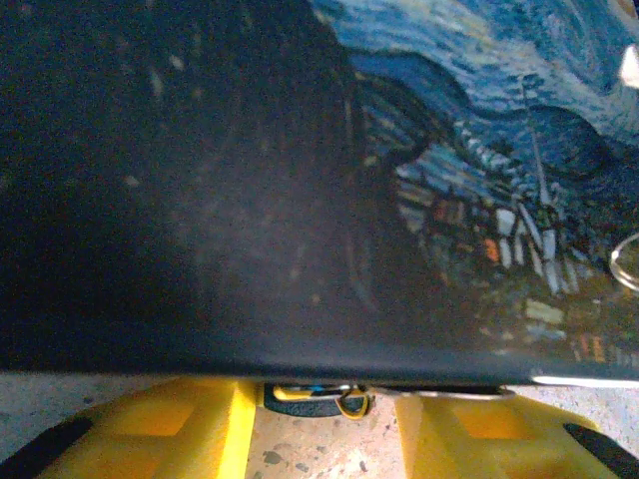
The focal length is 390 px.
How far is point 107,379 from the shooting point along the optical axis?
85mm

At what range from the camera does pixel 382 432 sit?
0.12 meters

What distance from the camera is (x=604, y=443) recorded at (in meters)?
0.06

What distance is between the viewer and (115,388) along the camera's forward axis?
0.282 ft

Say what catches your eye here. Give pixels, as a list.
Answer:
- thin wire ring [627,261]

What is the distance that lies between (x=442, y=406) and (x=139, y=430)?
5.3 cm

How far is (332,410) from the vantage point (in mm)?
106

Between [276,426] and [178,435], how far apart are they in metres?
0.05

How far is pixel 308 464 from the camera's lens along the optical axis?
103mm

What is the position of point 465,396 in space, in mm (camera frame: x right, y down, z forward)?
(27, 29, 71)

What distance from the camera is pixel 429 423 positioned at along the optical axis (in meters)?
0.07

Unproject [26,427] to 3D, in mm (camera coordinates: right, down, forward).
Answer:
(-58, 37, 76)

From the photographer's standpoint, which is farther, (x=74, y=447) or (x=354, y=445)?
(x=354, y=445)

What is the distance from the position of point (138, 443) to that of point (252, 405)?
3.7 centimetres

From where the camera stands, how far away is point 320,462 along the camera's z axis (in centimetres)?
10.5
